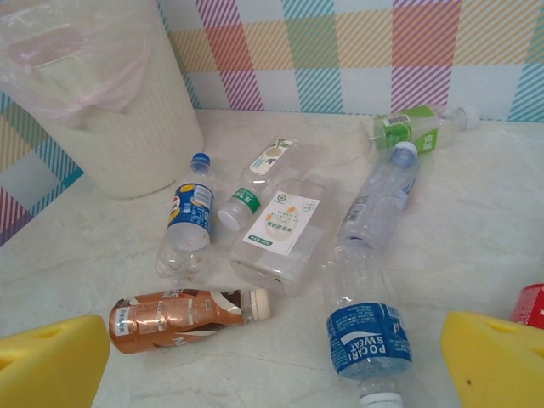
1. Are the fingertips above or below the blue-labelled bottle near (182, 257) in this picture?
below
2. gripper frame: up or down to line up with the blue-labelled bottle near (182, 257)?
down
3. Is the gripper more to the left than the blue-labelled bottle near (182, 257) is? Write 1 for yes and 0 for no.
0
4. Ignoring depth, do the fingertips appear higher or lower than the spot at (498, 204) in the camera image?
lower
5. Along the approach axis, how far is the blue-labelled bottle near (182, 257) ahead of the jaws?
roughly 0.255 meters
